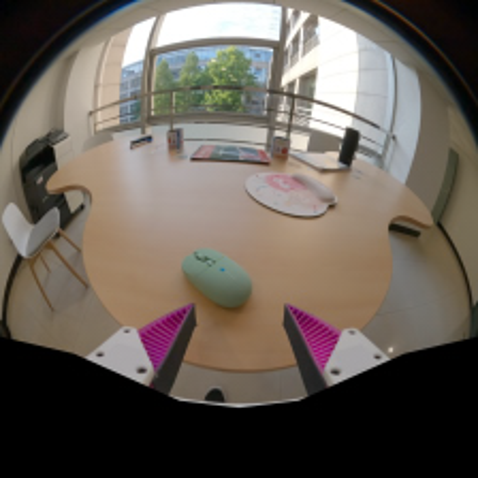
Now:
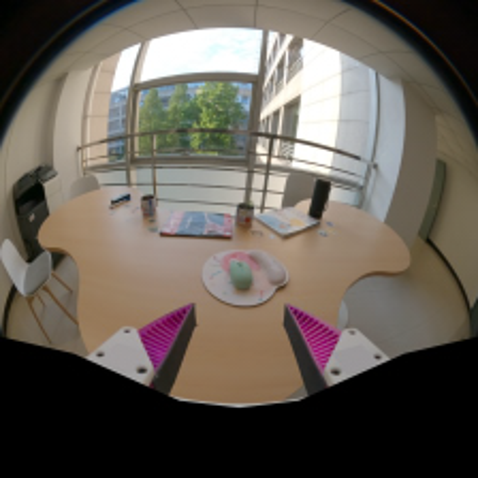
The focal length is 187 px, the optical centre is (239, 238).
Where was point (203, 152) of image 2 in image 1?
[222, 110]
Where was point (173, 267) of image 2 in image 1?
[211, 182]
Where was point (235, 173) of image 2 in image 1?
[256, 129]
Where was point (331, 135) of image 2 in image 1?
[350, 106]
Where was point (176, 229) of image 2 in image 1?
[208, 155]
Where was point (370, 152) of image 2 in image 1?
[389, 123]
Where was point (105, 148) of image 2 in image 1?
[118, 110]
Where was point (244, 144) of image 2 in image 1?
[265, 101]
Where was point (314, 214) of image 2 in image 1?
[344, 161]
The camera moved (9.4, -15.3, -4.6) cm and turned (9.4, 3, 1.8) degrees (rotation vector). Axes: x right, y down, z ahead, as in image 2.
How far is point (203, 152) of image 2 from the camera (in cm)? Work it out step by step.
Match in image 1: (222, 110)
Lens distortion: too large to triangulate
Estimated depth ≈ 193.5 cm
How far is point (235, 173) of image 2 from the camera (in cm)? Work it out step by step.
Match in image 1: (256, 129)
Lens distortion: too large to triangulate
Estimated depth ≈ 203.9 cm
